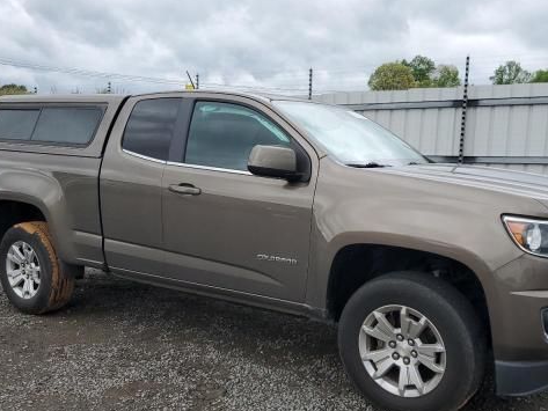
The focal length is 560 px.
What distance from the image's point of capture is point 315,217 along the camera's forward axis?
10.4 ft

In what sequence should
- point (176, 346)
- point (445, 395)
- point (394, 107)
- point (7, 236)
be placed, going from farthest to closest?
point (394, 107)
point (7, 236)
point (176, 346)
point (445, 395)

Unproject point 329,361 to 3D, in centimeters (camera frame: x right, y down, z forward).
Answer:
(38, 108, 377)

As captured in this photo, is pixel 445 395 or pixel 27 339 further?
pixel 27 339

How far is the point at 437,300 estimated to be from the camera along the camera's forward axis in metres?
2.75

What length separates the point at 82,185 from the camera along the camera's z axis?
4.23m

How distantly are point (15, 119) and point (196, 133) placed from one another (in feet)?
6.73

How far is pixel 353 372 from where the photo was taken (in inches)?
120

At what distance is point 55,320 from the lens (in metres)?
4.61

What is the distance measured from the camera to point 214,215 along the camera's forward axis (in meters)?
3.57

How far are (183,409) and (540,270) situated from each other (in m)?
2.00

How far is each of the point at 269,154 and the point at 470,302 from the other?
53.7 inches

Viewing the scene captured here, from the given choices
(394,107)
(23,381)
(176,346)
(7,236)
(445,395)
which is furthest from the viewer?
(394,107)

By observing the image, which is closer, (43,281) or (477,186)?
(477,186)

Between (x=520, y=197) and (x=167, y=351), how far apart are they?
2561 millimetres

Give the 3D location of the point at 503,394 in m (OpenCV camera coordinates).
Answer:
(1.13, 0.93, 2.67)

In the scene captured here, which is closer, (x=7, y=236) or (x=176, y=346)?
(x=176, y=346)

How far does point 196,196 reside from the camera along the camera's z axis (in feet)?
12.0

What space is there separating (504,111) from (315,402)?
7.00 metres

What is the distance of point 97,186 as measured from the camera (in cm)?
414

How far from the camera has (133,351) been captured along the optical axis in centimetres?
392

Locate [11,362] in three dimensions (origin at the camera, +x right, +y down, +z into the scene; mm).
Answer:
(-1746, 1048, 3691)

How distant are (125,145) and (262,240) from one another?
1424 mm
